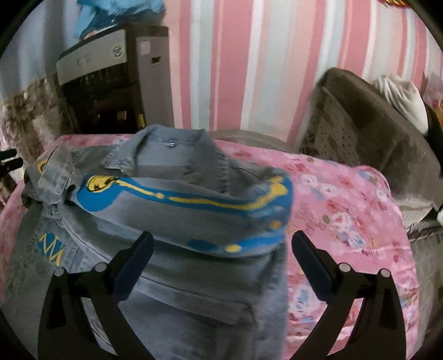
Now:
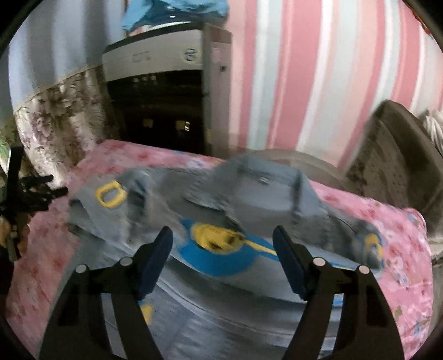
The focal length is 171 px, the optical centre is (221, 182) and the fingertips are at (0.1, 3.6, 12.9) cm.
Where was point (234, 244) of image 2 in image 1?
[109, 184]
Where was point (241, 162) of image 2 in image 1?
[149, 132]
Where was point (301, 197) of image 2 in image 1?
[196, 151]
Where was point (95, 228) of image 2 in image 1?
[35, 192]
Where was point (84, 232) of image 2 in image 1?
[32, 201]
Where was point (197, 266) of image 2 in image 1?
[84, 205]
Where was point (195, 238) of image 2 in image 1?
[89, 185]
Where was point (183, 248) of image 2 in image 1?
[79, 193]
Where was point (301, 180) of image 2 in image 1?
[200, 137]
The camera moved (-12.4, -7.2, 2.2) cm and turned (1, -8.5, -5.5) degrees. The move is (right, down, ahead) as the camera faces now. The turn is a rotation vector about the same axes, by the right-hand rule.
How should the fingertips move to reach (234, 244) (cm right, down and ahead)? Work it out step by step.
Same point in image 1: (109, 184)
Lens distortion: too large to triangulate
Depth by eye ≈ 17.2 cm
Right of the camera ≈ 1.3 cm
Down from the camera ≈ 6.5 cm
From the fingertips = (right, down, depth) - fingertips = (1.3, 6.5, 17.2) - (0.1, 3.6, 12.9) = (1.2, 2.9, 4.3) cm
Is that point where the fingertips would close? no
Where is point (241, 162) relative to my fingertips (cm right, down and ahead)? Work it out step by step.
Same point in image 1: (149, 132)
Lens distortion: too large to triangulate
Depth by eye ≈ 31.5 cm
Right of the camera = (x - centre x) * depth / focal length = (241 - 221) * 31.5 / 171 = 3.7 cm
Down from the camera = (y - centre y) * depth / focal length = (162 - 182) * 31.5 / 171 = -3.7 cm
From the fingertips = (right, down, depth) - fingertips = (3.7, -3.7, 31.5) - (0.1, 3.6, 12.9) = (3.6, -7.3, 18.6) cm
Is that point where the fingertips would close? no
